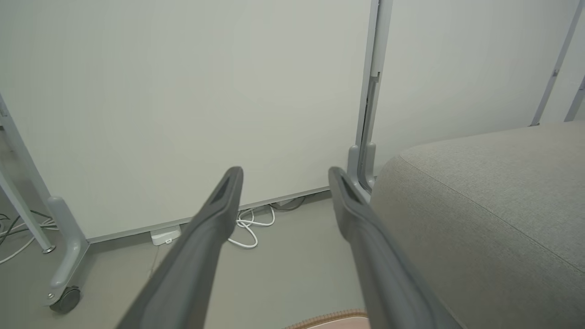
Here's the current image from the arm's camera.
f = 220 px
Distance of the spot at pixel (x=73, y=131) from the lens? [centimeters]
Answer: Approximately 54.9 centimeters.
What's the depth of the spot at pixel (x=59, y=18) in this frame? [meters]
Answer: The camera is 0.452 meters from the spot at pixel (x=59, y=18).
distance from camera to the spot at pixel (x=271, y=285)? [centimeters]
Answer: Somewhere near 61.8 centimeters.
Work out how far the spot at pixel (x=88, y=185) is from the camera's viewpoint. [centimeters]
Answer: Somewhere near 61.4 centimeters.
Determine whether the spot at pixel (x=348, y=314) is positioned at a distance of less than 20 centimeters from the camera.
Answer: nope
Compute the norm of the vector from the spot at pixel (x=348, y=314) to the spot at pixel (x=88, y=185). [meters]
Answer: ~0.741 meters
